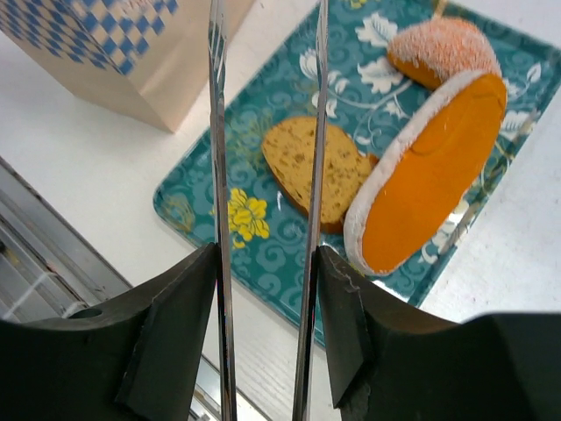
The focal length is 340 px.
the spot at pixel (189, 319) depth - 4.2 inches
the flat tan slice at pixel (294, 162) depth beyond the spot at pixel (475, 339) - 11.4 inches
the tray at pixel (263, 254) depth estimate - 12.9 inches
camera range to the spot at pixel (435, 137) - 11.0 inches
the spot at pixel (294, 215) observed depth - 13.2 inches
farther object (the spot at pixel (184, 395) | the spot at pixel (269, 374)) - the spot at pixel (269, 374)
depth of the spot at pixel (65, 279) - 13.9 inches
